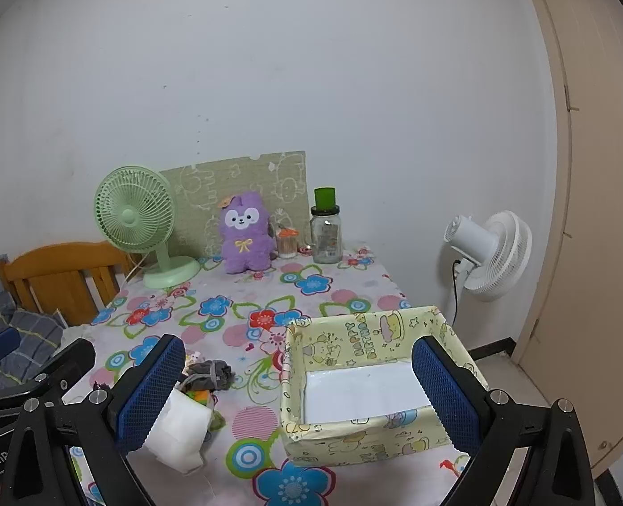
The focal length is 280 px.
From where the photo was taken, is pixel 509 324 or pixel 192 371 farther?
pixel 509 324

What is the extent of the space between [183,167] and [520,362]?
1.73m

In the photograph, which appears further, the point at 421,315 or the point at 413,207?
the point at 413,207

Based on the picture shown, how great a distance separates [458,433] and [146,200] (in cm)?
64.4

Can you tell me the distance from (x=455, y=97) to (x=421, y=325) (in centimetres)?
77.3

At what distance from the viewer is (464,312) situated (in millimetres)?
1029

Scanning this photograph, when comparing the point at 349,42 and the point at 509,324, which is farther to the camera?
the point at 509,324

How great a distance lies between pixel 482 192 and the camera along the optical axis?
0.83 m

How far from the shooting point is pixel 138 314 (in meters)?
0.53

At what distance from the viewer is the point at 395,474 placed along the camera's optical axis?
21.2cm

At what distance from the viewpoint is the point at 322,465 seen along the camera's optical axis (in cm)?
22.3

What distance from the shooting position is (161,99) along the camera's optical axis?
0.63 meters

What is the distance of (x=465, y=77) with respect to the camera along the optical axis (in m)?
0.67

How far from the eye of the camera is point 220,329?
1.576 ft

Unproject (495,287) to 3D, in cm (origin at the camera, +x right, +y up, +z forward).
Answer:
(51.5, -9.1, 63.9)

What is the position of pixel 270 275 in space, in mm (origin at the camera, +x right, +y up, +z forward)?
(-102, -57, 675)

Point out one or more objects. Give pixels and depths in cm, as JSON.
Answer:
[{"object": "paper-covered box", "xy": [345, 346], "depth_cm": 34.1}]

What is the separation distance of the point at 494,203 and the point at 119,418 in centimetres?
110.7
